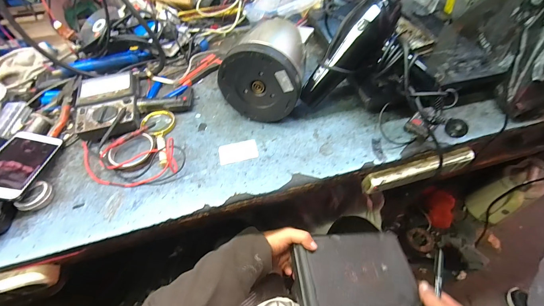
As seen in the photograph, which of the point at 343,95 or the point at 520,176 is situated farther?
the point at 520,176

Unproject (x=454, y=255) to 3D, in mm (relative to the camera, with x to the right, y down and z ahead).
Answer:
(788, 441, 1083)

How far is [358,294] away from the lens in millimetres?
456

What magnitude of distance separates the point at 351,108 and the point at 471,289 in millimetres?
1050

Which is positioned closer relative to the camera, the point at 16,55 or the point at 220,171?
the point at 220,171

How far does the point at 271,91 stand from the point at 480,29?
517 mm

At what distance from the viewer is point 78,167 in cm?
49.2

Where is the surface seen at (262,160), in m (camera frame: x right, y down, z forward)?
(-0.018, 0.015, 0.474)

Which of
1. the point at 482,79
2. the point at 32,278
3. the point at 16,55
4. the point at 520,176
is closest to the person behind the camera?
the point at 32,278

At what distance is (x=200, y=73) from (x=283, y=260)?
48.9cm

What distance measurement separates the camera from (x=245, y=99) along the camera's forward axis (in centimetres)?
49.8

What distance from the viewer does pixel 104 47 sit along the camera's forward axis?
0.611 m

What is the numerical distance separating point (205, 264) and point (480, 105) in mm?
639

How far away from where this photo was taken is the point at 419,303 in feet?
1.525

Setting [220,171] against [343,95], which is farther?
[343,95]

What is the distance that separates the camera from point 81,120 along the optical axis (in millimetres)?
506

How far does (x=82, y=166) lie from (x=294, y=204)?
0.689 m

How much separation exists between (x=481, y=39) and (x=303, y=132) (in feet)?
1.509

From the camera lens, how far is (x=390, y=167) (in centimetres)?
47.9

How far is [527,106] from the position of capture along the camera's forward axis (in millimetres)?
478

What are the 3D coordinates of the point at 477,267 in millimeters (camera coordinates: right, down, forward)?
(854, 474, 1047)

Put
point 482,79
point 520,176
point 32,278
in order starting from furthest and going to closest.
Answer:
point 520,176 > point 482,79 > point 32,278

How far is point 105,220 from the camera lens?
0.418 metres
